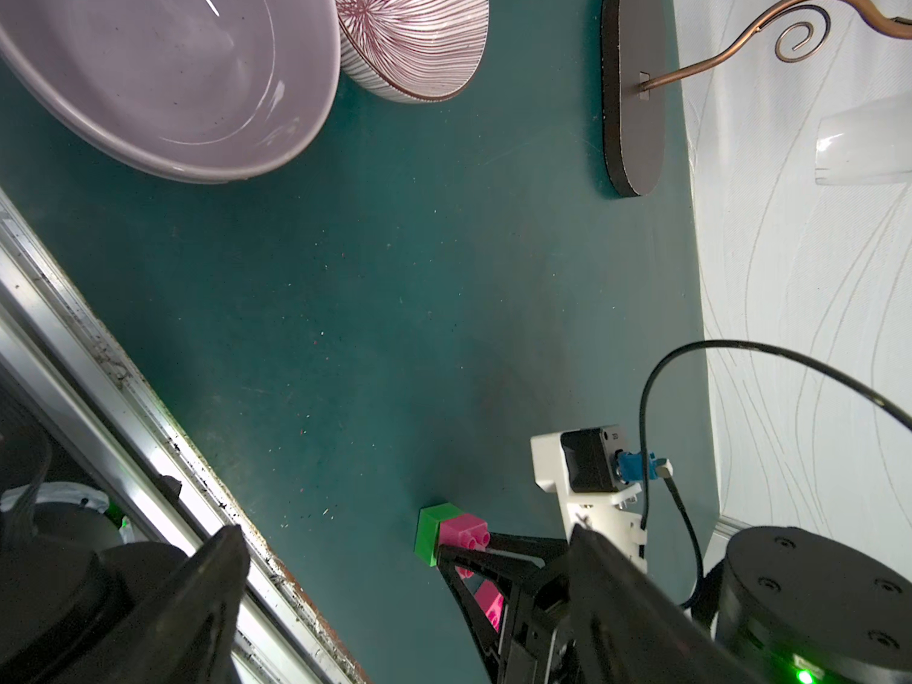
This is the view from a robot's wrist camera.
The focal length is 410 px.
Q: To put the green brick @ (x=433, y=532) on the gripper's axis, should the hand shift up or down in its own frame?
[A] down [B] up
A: [A]
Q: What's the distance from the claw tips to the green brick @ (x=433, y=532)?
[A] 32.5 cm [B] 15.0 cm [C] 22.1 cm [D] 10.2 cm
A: [C]
